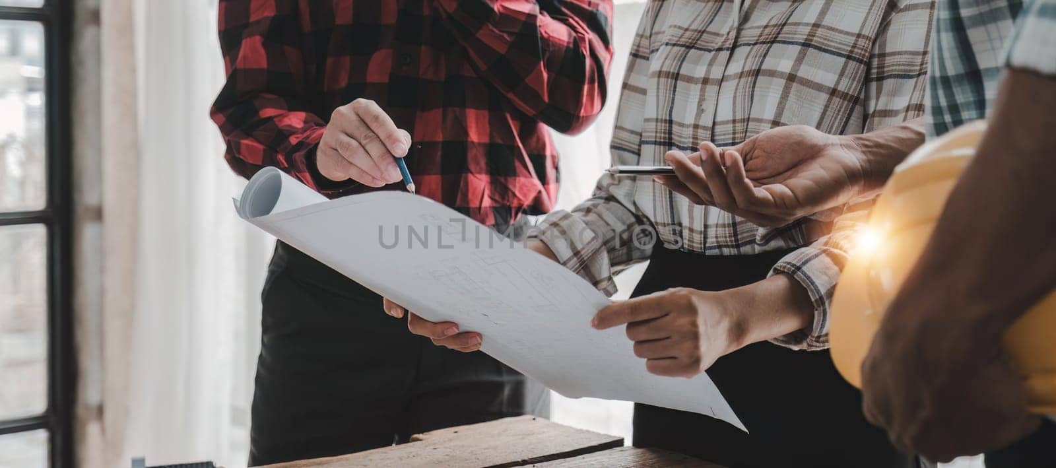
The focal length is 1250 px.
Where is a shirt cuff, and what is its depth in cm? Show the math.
Position in the image: (818, 292)
Endpoints: (809, 350), (811, 247)
Apparent span = √((811 - 809)² + (350 - 247)²) = 103 px
Physical span ≈ 9.5 cm
Depth = focal length · physical span / apparent span = 1250 · 9.5 / 103 = 115.3 cm
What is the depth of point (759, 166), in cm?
113.7
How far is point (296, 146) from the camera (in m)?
1.468
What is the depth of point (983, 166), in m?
0.711
